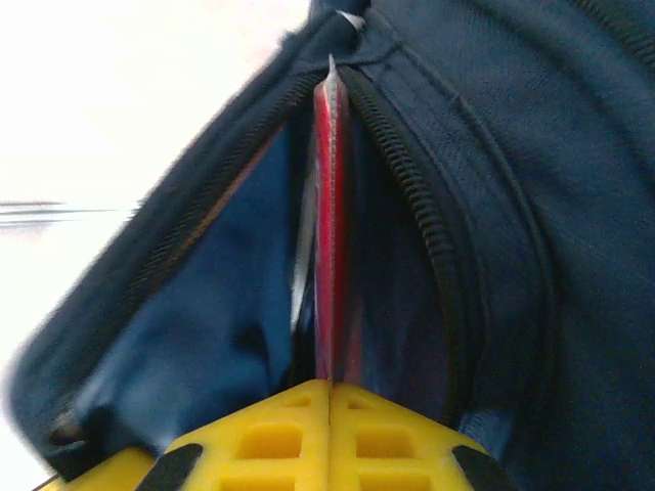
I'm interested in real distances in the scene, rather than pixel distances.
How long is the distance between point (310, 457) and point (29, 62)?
0.548 metres

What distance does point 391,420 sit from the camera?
71 mm

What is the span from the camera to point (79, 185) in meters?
0.686

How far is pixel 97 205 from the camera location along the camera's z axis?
76.7 cm

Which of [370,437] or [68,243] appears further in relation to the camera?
[68,243]

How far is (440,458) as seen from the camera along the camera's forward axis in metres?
0.060

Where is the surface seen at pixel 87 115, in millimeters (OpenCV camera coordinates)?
(-319, -178, 531)

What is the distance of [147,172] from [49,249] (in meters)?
0.254

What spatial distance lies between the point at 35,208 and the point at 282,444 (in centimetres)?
84.1

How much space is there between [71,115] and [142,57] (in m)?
0.142

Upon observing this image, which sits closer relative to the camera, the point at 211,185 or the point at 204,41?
the point at 211,185

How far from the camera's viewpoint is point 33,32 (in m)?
0.404

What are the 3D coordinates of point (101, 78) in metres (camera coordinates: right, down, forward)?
(-0.270, -0.205, 0.478)

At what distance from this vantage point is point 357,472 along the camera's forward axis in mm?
57

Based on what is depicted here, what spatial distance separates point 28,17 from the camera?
1.277 feet

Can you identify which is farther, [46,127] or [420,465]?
[46,127]

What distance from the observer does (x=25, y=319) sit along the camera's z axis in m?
0.702

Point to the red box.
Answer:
[330, 235]
